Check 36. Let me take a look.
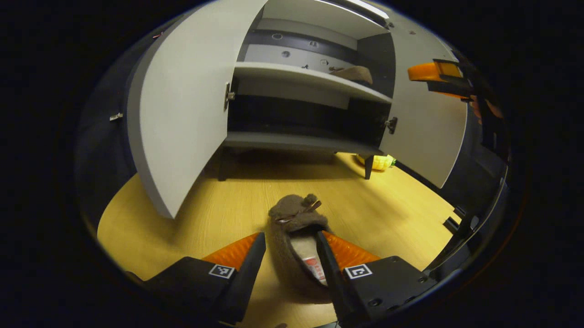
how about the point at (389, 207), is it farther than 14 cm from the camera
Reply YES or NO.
YES
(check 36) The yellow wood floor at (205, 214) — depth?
around 23.8 cm
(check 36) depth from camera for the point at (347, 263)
around 7.6 cm
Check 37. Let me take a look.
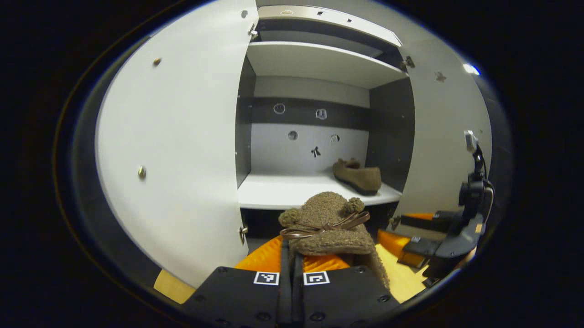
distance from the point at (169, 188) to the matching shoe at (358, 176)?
around 41.3 cm
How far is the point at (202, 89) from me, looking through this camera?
around 13.2 cm
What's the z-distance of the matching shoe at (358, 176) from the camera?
around 38.2 cm
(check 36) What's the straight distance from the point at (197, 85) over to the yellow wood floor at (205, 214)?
around 25.0 cm
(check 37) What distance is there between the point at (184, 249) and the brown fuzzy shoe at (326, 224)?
around 15.5 cm
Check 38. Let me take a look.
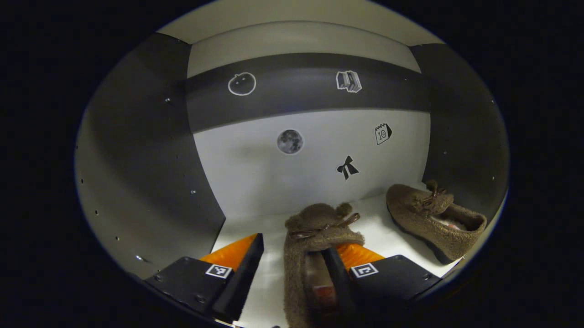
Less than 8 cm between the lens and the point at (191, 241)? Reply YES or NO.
NO
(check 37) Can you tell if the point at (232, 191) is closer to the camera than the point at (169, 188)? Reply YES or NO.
NO
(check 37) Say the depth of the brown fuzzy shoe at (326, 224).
around 12.2 cm
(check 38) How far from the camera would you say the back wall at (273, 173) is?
around 24.1 cm
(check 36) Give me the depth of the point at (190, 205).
around 24.8 cm
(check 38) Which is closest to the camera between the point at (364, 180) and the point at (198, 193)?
the point at (198, 193)
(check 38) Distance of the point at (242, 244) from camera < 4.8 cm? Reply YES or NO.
NO
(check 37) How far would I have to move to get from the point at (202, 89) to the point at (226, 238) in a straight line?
around 27.6 cm
